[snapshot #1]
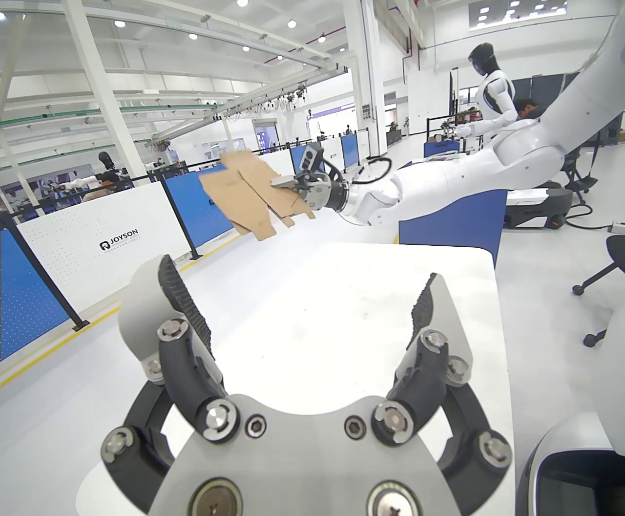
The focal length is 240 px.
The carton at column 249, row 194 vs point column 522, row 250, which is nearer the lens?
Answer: carton at column 249, row 194
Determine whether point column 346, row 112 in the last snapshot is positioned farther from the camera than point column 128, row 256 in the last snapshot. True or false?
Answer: True.
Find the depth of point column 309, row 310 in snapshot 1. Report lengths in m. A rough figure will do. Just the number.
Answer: 0.6
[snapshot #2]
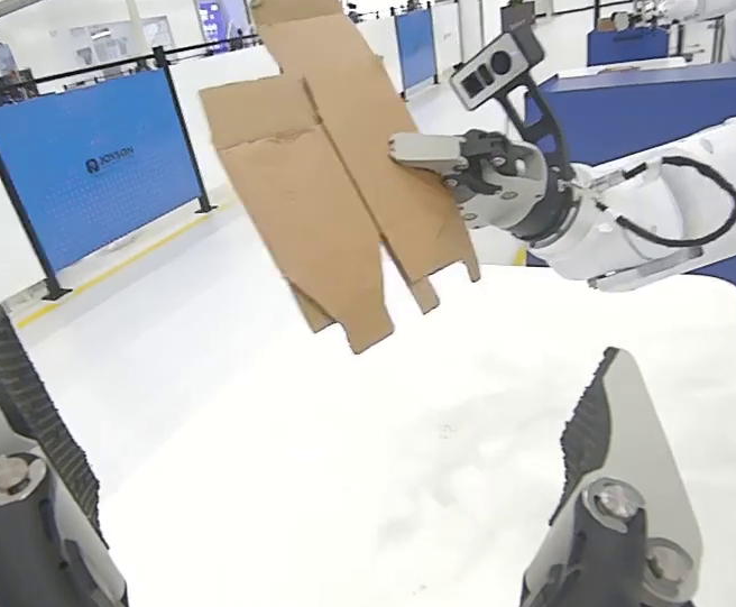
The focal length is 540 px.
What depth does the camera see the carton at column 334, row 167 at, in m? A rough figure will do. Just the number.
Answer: 0.3
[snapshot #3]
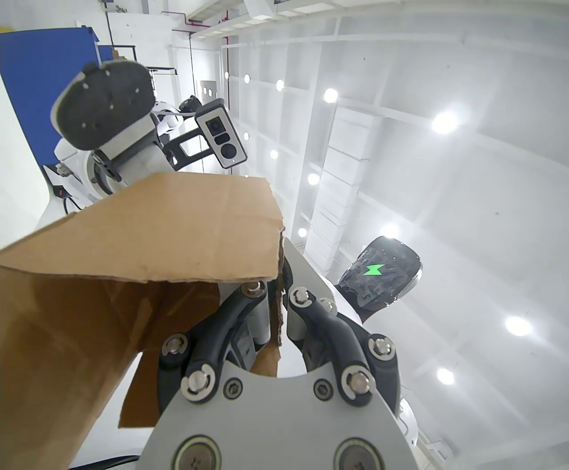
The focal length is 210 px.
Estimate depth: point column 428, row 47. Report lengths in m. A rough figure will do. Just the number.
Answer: 3.2
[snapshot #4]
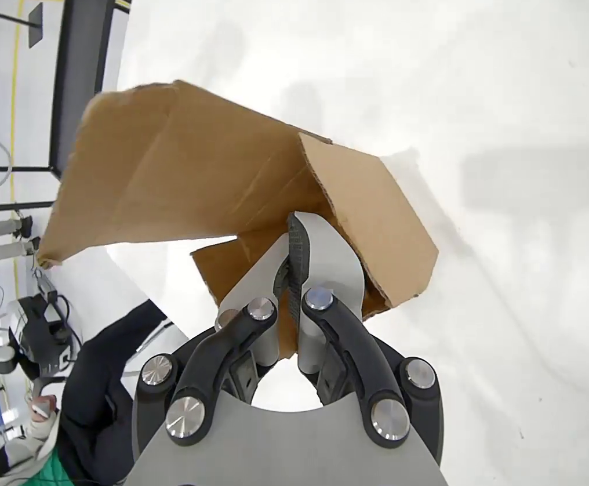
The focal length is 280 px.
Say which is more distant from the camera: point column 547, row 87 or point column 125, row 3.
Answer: point column 125, row 3
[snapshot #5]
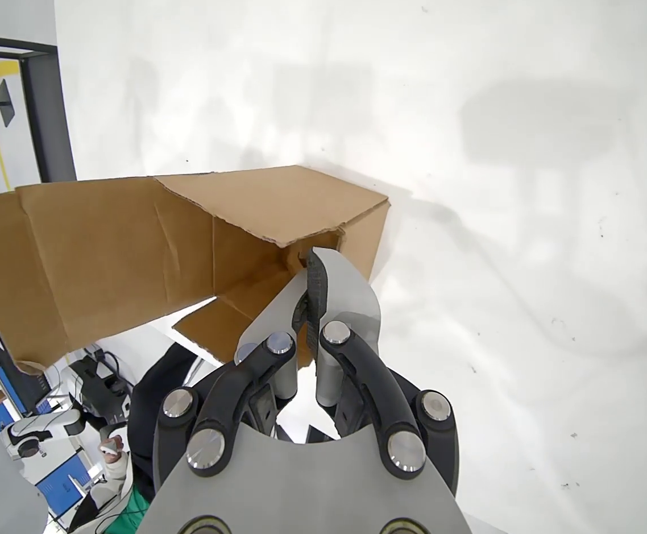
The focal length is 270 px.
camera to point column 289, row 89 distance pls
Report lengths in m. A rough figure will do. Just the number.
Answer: 0.2
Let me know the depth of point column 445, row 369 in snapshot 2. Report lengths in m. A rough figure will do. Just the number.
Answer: 0.7
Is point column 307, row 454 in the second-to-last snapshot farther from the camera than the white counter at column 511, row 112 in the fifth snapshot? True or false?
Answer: False.
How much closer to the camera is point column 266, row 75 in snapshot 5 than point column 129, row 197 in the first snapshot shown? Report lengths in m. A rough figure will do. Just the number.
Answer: 2.2
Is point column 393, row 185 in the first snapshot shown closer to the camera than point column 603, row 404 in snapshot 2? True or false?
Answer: False.
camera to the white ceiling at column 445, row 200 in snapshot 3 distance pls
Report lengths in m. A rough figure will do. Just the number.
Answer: 3.7
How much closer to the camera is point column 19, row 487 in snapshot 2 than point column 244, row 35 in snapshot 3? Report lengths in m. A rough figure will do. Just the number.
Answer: 6.0
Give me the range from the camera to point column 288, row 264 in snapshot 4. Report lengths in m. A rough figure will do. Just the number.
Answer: 0.1
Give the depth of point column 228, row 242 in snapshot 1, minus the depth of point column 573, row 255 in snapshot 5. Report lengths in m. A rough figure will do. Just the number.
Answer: 3.2
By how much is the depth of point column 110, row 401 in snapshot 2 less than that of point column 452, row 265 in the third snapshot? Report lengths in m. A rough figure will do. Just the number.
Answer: 1.7
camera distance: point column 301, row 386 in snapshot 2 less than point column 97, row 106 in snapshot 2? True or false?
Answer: True.
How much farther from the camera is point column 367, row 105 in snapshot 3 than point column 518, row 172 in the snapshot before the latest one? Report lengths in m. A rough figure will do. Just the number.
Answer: 4.0
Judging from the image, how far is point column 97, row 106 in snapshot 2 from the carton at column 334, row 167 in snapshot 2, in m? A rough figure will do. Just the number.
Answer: 3.4
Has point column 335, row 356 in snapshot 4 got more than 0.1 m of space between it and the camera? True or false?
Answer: False.
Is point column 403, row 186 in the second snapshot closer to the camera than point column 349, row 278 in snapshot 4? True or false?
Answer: False.
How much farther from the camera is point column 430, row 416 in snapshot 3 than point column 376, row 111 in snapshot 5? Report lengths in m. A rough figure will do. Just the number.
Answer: 4.1
